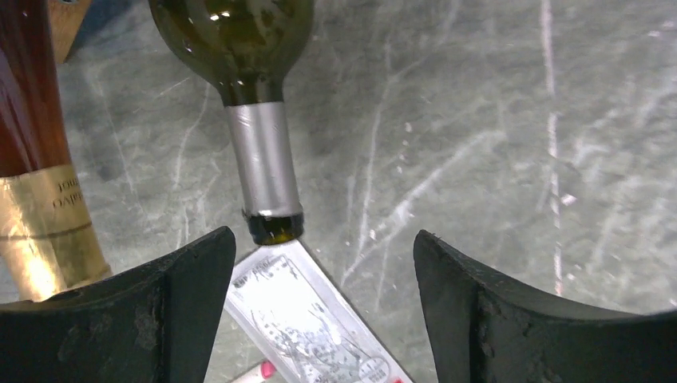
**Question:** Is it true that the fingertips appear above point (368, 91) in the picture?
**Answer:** No

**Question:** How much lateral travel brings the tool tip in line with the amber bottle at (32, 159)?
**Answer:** Left by 9.9 centimeters

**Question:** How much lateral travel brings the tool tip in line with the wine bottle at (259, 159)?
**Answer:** Left by 3.1 centimeters

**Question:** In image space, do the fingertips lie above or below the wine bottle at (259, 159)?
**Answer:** Below

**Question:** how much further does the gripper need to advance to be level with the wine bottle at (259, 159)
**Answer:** 3.4 centimeters

